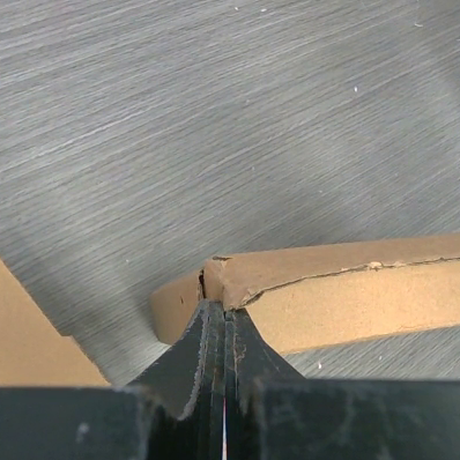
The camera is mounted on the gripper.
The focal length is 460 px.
[request] Side offset from my fingertips to the cardboard @ [310, 297]?
a) 1.2 inches to the left b) 1.2 inches to the right
[reply] b
[request] Tell me the distance from the camera to the cardboard @ [310, 297].
a) 6.3 inches b) 3.7 inches c) 10.5 inches
[reply] a
